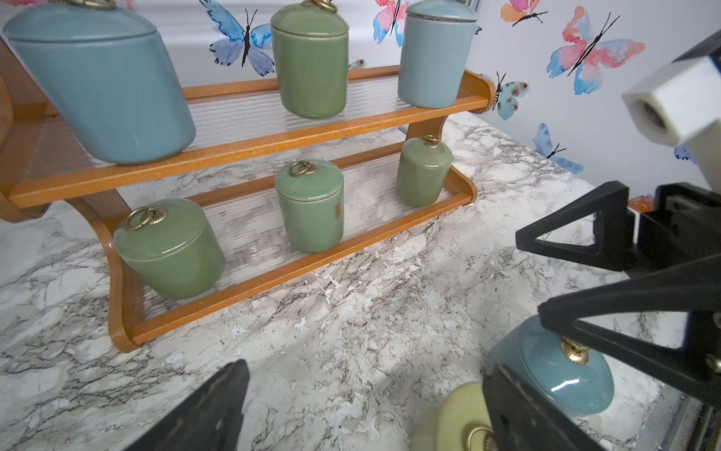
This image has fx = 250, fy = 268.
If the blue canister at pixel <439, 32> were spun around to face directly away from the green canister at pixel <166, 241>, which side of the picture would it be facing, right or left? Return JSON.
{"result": "right"}
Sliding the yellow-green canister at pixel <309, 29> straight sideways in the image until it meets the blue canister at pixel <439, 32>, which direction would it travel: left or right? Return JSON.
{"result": "right"}
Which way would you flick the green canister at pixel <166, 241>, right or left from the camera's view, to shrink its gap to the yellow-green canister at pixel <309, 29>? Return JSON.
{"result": "right"}
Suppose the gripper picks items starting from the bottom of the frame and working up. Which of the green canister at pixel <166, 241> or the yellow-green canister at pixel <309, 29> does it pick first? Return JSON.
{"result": "the green canister"}
